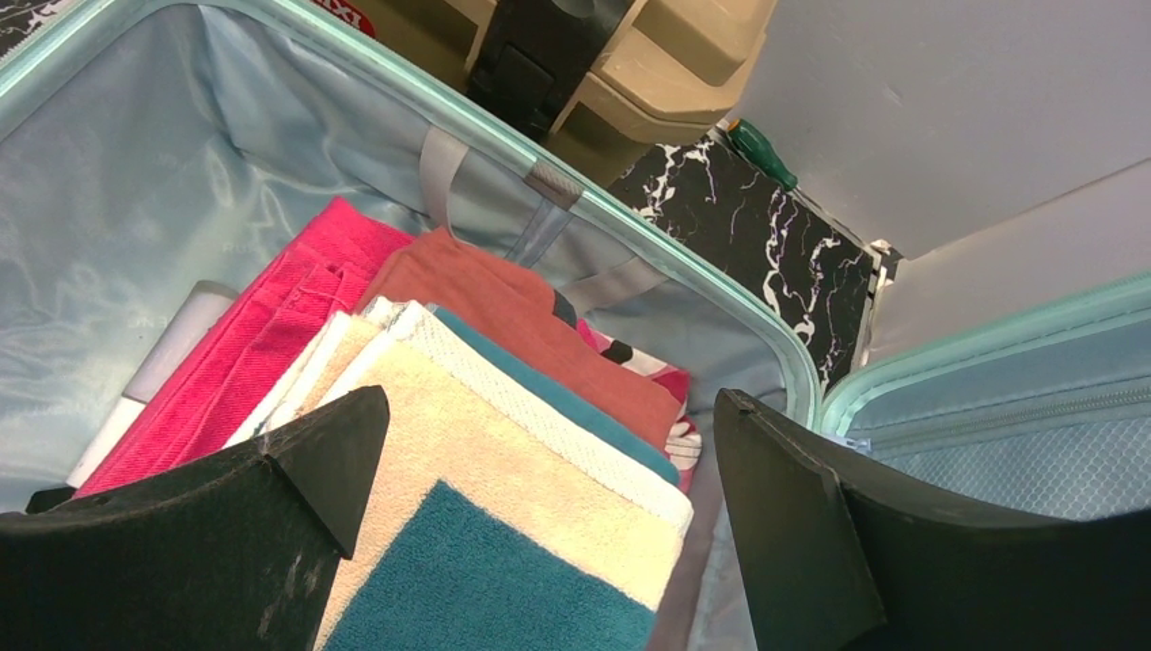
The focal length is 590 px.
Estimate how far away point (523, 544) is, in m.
0.236
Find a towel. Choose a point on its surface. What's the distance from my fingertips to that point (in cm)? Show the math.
Where the fingertips would meet: at (545, 401), depth ~ 14.9 cm
Towel: at (437, 271), depth ~ 29.0 cm
Ahead = object depth - fingertip depth = 29.0 - 14.9 = 14.1 cm
Right of the fingertips ~ -6.1 cm
Down from the fingertips ~ -4.7 cm
Distance = sqrt(ahead**2 + right**2 + down**2) = sqrt(14.1**2 + (-6.1)**2 + (-4.7)**2) = 16.1 cm
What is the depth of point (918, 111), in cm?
49.5
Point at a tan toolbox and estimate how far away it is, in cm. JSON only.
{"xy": [661, 87], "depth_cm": 28.0}
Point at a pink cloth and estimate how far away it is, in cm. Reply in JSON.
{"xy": [314, 281], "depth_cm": 27.6}
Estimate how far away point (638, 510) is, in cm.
26.1
